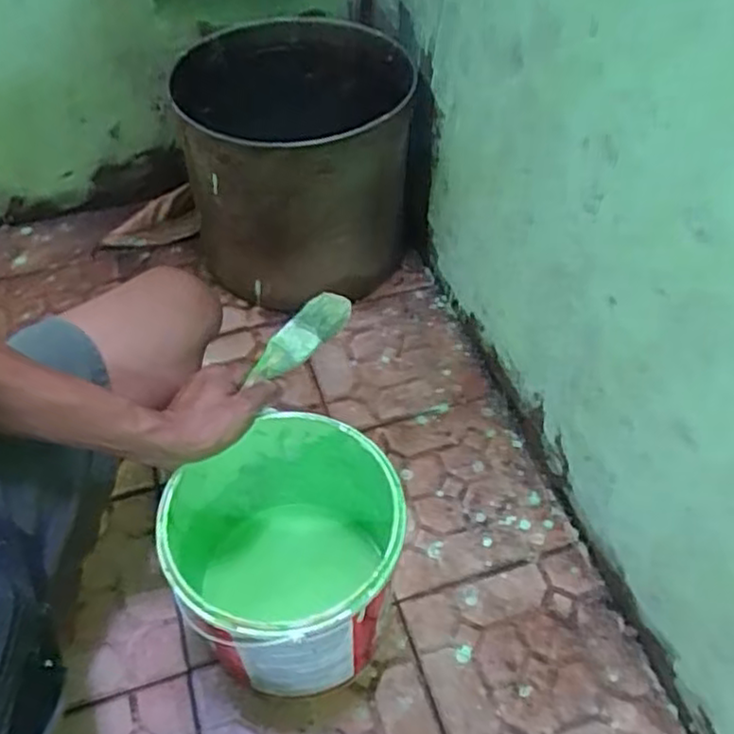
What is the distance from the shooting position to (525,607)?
67.2cm

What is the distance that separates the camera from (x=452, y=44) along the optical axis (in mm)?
782

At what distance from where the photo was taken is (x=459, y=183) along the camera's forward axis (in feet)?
2.75

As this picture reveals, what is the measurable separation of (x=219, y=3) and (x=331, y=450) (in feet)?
2.15

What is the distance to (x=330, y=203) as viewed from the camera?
828 mm

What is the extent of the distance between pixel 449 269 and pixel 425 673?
0.49 metres

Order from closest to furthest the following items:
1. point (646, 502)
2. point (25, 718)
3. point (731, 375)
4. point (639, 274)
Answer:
point (25, 718) < point (731, 375) < point (639, 274) < point (646, 502)

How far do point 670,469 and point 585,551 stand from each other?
0.20m

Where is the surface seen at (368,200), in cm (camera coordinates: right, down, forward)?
(0.2, -20.4, 86.4)

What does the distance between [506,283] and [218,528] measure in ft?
1.30

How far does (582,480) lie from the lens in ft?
2.27

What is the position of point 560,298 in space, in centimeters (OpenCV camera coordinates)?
(18.2, -6.5, 66.5)

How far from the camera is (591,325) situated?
614 millimetres

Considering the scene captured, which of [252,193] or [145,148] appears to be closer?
[252,193]

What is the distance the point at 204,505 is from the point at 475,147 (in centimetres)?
48.0

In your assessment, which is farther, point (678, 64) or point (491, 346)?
point (491, 346)

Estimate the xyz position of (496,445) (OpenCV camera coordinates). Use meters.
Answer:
(0.146, 0.089, 0.796)

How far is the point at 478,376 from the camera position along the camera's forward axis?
0.87 meters

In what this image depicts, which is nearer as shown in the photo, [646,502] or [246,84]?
[646,502]

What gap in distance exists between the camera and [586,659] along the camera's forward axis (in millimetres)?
641

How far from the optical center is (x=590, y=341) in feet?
2.03

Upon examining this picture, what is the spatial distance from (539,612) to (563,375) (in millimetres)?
228

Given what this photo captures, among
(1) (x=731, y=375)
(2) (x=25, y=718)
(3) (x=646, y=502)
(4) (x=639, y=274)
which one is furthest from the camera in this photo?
(3) (x=646, y=502)
